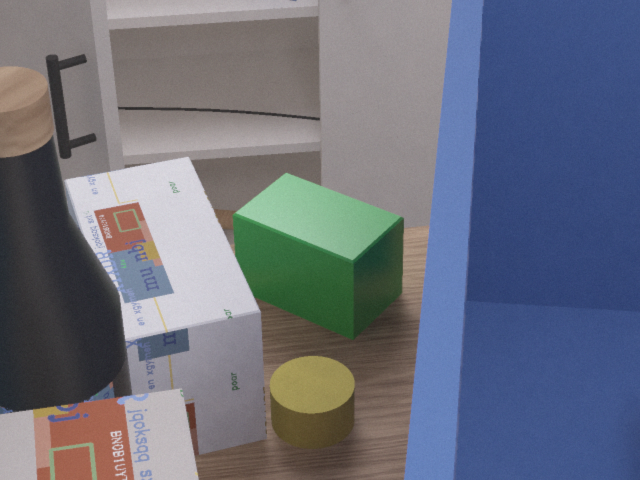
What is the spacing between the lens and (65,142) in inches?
51.43

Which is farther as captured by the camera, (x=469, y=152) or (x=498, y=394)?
(x=498, y=394)

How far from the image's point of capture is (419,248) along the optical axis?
78.9 cm

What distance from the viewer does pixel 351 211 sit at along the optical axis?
0.731 m

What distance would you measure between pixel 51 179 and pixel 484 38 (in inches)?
9.64

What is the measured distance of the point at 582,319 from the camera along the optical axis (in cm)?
73.3

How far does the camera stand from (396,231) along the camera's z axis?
0.725 metres

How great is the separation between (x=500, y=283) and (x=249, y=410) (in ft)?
0.516

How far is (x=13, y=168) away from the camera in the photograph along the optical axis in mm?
478

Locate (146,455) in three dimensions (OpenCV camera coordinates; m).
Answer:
(-0.054, 0.067, 0.450)

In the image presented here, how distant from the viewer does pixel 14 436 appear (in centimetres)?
45.8

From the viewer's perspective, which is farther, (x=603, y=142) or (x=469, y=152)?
(x=603, y=142)

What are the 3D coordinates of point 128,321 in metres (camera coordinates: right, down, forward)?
(-0.082, 0.035, 0.621)

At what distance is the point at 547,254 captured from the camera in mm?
723

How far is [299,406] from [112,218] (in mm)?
126

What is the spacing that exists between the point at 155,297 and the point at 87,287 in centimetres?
12.2

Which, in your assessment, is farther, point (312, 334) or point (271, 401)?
point (312, 334)

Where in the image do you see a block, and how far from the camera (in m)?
(320, 254), 0.708 m
